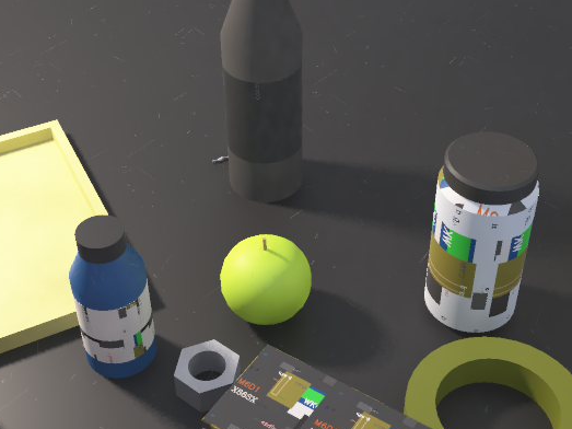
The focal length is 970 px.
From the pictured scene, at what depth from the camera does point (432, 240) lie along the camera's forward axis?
64.4 centimetres

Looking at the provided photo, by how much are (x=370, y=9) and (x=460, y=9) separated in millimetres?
93

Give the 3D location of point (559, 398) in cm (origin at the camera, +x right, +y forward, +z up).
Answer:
(16.8, 59.9, -11.3)

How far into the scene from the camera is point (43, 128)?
0.826 meters

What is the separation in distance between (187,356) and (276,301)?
6.8 cm

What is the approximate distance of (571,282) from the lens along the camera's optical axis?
704 millimetres

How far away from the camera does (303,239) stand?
2.432 feet

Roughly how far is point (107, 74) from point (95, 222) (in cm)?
34.9

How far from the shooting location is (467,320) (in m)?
0.655

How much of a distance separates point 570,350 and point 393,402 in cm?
13.0

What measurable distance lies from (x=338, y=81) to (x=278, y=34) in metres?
0.227

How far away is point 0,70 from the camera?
0.918m

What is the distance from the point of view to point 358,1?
1007mm

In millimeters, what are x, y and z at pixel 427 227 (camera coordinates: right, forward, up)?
(109, 750, -10)

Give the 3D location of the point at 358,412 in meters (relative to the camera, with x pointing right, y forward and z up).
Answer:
(0.040, 0.537, -0.109)

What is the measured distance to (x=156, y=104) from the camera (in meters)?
0.874

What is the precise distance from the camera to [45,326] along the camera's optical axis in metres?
0.665
